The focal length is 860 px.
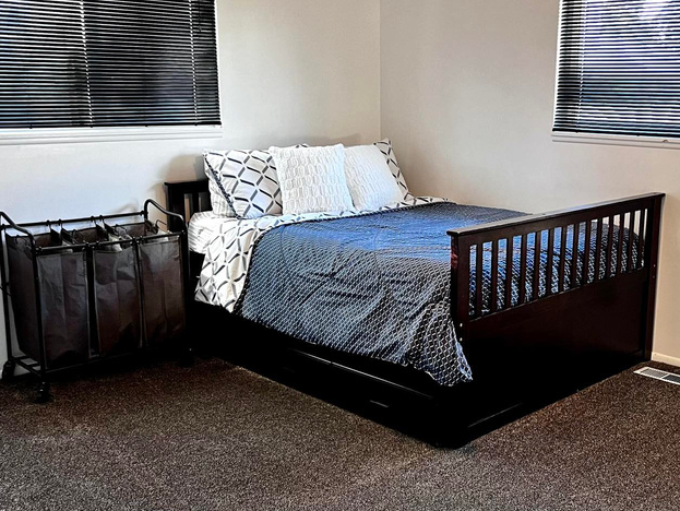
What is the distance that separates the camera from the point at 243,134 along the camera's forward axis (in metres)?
4.63

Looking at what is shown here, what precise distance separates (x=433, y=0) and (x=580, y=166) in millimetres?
1300

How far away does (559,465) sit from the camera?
9.56 feet

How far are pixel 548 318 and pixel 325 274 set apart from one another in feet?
3.05

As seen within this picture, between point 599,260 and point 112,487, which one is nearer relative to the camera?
point 112,487

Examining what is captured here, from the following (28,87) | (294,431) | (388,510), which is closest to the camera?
(388,510)

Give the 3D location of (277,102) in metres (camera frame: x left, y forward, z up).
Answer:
(0.33, 4.73, 0.83)

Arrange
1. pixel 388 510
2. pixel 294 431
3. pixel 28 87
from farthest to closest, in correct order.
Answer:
1. pixel 28 87
2. pixel 294 431
3. pixel 388 510

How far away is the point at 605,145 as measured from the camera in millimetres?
4047

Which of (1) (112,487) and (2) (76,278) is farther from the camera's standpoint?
(2) (76,278)

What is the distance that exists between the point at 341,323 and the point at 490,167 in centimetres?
156

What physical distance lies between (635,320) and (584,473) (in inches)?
50.3

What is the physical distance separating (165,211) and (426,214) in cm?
126

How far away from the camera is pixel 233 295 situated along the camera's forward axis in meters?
4.00

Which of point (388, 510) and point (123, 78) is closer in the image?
point (388, 510)

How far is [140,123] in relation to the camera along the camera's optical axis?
167 inches

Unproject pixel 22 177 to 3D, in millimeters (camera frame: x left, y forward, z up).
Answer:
(1370, 3909, 336)

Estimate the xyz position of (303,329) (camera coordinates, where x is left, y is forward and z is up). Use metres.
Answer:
(0.15, 3.67, -0.31)

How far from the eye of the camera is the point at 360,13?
5.00 metres

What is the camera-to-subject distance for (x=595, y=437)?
10.3ft

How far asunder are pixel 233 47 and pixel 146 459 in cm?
228

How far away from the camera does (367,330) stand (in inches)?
132

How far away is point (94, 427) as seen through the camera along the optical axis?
3.40m
